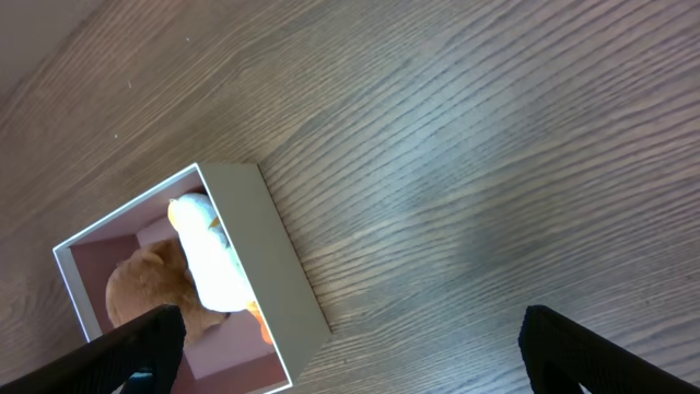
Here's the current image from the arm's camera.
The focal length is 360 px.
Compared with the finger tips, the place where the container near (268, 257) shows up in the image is higher.
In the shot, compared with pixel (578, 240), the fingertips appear lower.
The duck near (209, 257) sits 10.1 inches from the gripper's fingertips.
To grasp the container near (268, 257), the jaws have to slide left.
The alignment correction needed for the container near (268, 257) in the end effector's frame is 2.8 inches to the left and 4.4 inches down.
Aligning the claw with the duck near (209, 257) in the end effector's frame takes 4.9 inches to the left and 4.4 inches down.
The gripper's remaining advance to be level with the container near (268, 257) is 7.6 inches.
